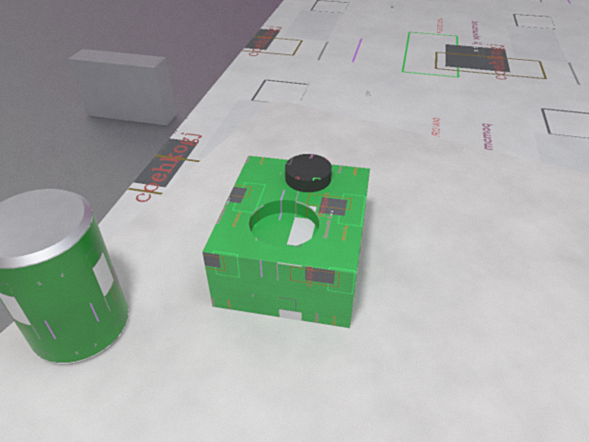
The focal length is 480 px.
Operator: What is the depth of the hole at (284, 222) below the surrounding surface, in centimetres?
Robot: 1.4
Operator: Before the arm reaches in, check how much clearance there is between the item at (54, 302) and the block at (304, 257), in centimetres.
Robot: 6.6
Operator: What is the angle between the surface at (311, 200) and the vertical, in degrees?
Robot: 89
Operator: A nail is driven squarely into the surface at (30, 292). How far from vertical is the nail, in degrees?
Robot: 90
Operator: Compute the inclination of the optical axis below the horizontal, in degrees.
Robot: 41
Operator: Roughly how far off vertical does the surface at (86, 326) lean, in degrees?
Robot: 0
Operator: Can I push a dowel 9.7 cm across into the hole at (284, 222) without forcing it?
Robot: Nope.
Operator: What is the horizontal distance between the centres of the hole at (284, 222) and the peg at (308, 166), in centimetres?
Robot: 6.0
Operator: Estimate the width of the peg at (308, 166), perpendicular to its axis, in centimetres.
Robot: 4.0
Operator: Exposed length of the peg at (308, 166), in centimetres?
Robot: 1.2
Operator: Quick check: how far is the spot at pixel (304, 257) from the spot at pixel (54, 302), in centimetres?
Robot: 16.7
